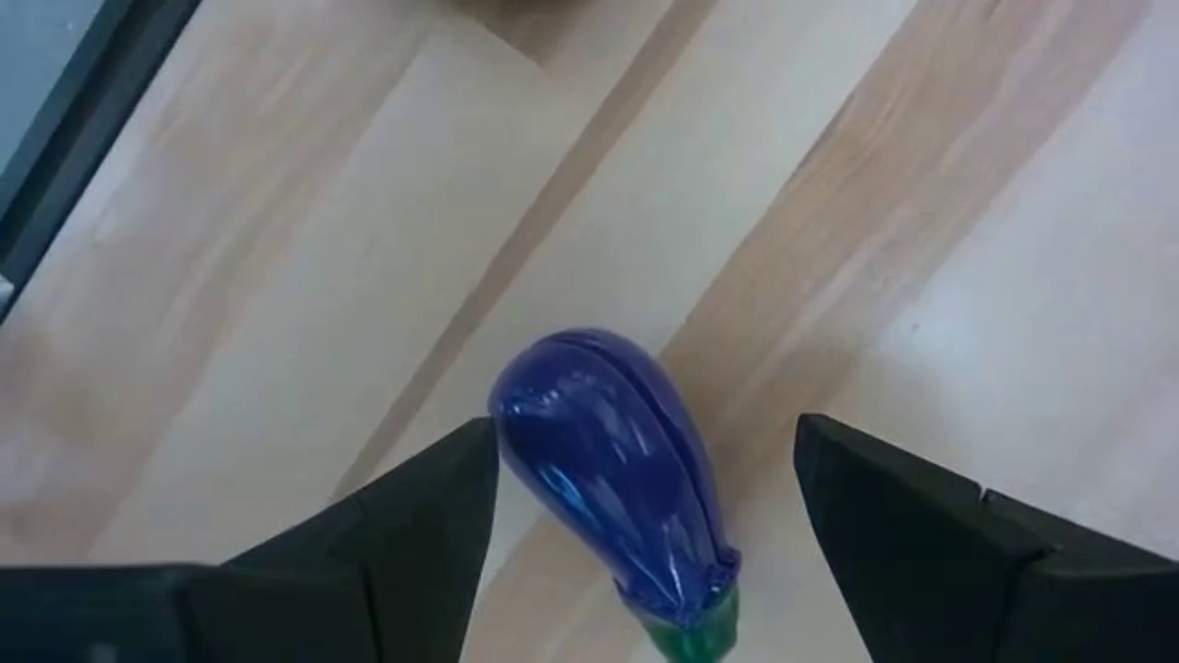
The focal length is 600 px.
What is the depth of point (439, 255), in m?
0.141
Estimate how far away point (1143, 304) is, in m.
0.125
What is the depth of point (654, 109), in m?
0.135
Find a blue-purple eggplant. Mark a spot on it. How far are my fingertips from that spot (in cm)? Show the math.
Where the fingertips would meet: pixel (649, 437), depth ~ 10.9 cm
Blue-purple eggplant: pixel (608, 468), depth ~ 10.7 cm
Ahead = object depth - fingertip depth = 10.7 - 10.9 = -0.2 cm
Right of the fingertips ~ -0.7 cm
Down from the fingertips ~ 0.5 cm
Distance = sqrt(ahead**2 + right**2 + down**2) = sqrt((-0.2)**2 + (-0.7)**2 + 0.5**2) = 0.9 cm
